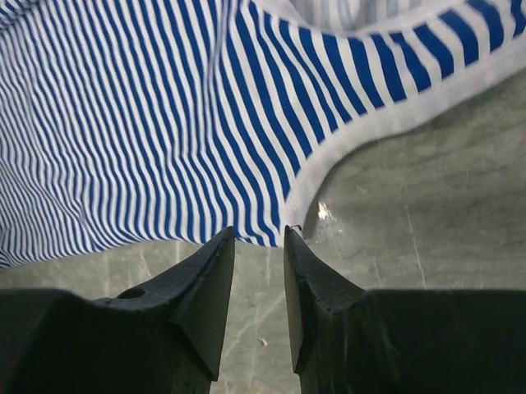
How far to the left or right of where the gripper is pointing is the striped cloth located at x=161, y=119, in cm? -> left 6.9cm
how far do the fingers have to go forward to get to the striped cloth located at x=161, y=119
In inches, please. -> about 3.9in
